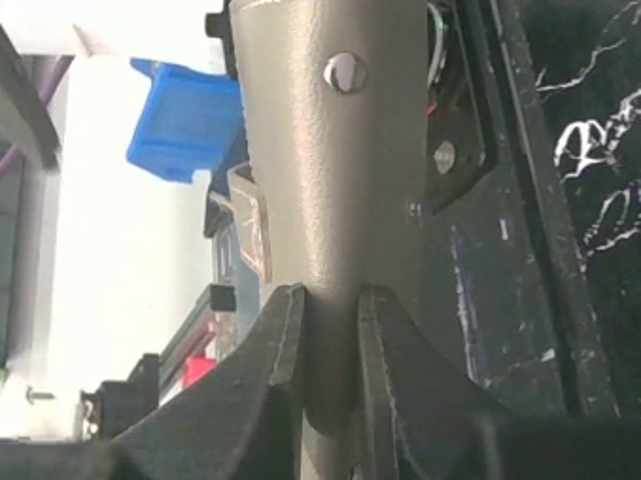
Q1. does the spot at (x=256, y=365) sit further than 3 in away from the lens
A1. Yes

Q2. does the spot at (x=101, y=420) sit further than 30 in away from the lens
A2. Yes

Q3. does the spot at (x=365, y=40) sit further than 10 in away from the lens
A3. No

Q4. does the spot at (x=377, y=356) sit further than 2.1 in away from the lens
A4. Yes

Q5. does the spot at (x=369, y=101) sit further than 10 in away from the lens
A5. No

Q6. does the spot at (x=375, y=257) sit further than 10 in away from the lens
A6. No

